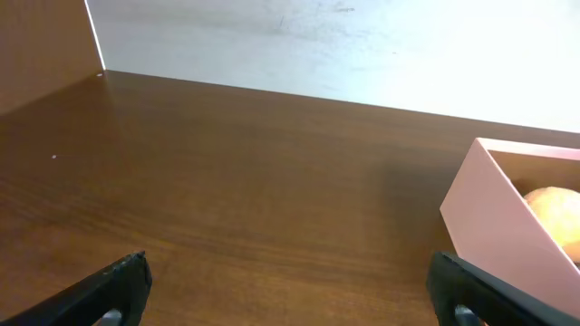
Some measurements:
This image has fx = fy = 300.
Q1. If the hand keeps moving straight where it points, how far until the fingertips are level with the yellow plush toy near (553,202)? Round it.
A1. 15 centimetres.

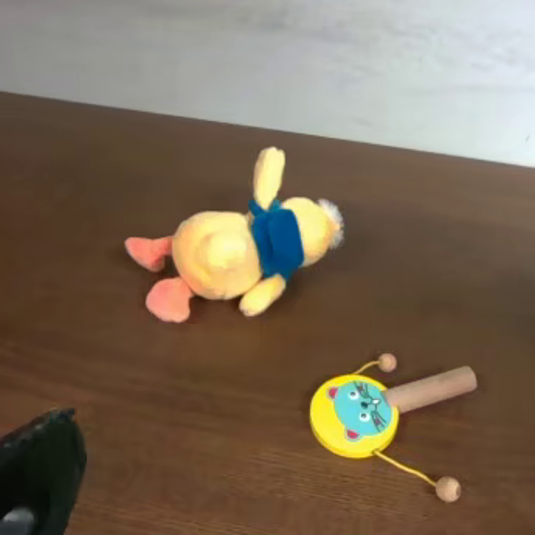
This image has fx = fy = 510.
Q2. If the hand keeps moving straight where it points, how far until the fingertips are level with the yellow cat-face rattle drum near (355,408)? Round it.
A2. 15 centimetres.

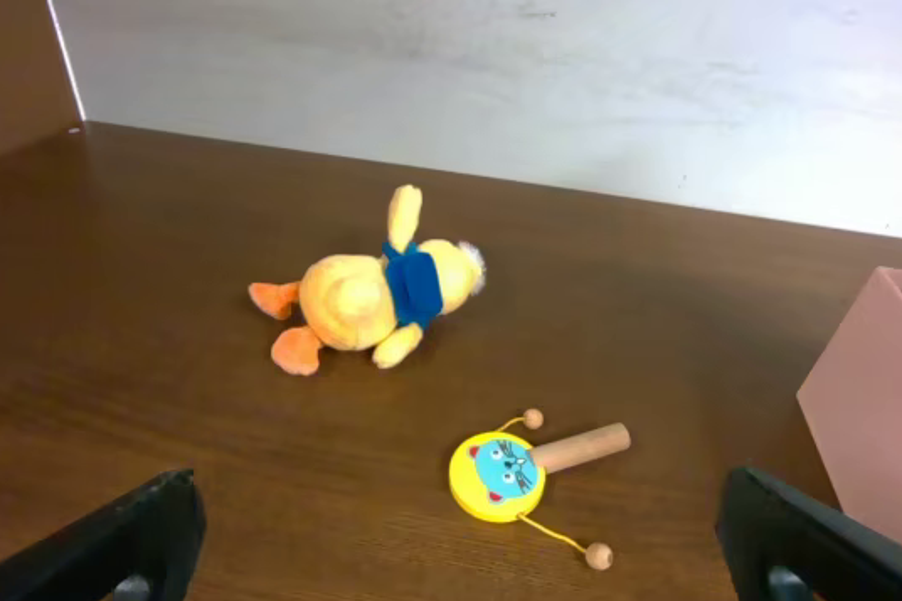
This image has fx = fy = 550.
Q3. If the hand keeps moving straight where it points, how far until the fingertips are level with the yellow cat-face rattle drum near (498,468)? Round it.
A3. 15 centimetres.

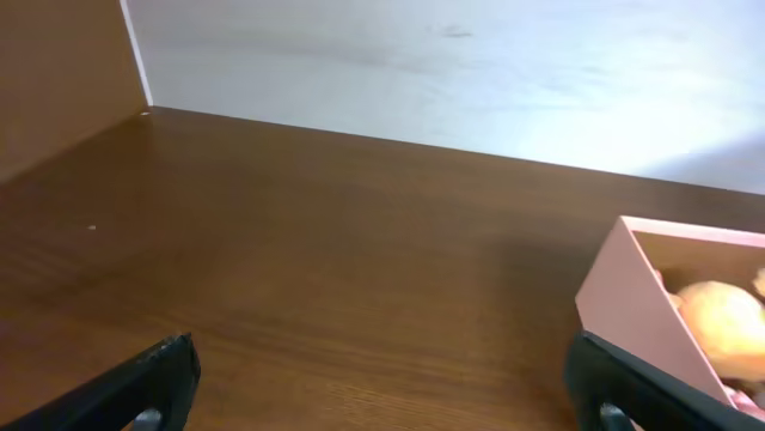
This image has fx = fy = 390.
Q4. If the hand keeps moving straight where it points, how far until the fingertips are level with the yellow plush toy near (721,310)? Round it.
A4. 14 centimetres.

